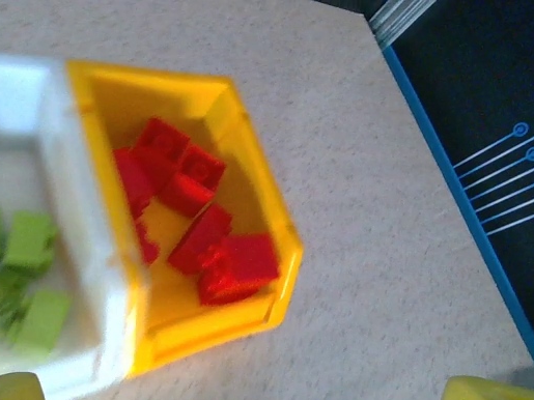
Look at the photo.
Suppose the arm on whichever side of the frame is closer handles the yellow-orange bin at pixel (x=118, y=97). Is that the right-side arm?
No.
Does a leftward nudge carry the yellow-orange bin at pixel (x=118, y=97) toward the centre or away from the centre of the image?
Away from the centre.
